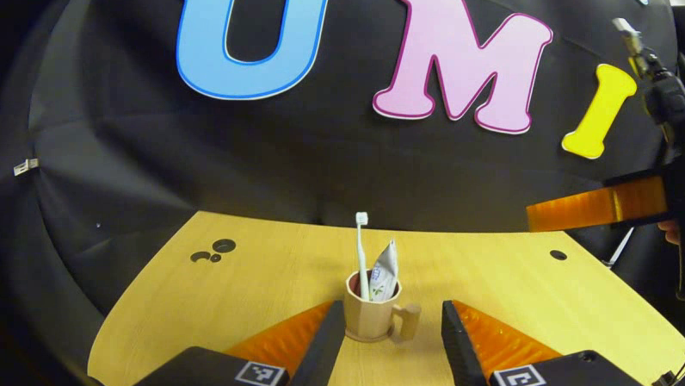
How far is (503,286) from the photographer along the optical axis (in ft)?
1.597

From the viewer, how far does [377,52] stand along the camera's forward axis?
1.392 ft

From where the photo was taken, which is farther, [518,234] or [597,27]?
[518,234]

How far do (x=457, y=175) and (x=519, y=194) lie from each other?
20.4cm

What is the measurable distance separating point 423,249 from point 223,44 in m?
0.659

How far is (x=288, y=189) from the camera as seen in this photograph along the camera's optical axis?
2.061ft

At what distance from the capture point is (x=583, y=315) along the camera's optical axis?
35.9 cm

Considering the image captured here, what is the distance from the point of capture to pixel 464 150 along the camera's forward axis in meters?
0.536

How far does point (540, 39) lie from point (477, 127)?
27.7 centimetres

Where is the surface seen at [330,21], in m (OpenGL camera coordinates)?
(-0.039, 0.332, -0.393)

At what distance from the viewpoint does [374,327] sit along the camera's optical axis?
1.193 feet

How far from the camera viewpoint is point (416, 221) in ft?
2.207

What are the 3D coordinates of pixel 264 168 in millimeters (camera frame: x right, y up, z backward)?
(-173, 59, -589)

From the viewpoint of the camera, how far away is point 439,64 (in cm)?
42.8

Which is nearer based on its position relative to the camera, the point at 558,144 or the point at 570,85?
the point at 570,85

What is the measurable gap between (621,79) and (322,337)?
2.882 ft

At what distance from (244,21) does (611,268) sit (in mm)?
1185

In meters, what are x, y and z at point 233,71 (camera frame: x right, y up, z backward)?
(-0.211, 0.244, -0.433)

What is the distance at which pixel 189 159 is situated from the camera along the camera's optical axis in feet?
1.853

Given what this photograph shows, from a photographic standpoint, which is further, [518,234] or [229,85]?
[518,234]

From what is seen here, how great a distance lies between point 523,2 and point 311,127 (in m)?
0.532
